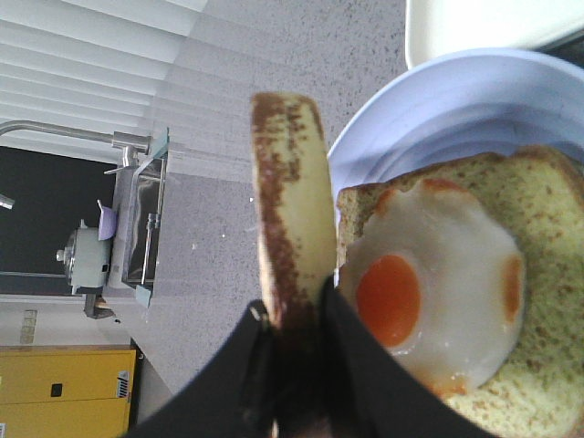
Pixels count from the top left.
fingertips to the fried egg, forward component along the gripper's pointing direction only? I need it in centimetres. Use a full sentence.
Moving straight along its axis, the tool tip reaches the level of the fried egg after 5.6 cm.
Which way is the fried egg, left or right of the gripper jaws? Use a full sentence.
To center on the fried egg, the arm must translate right.
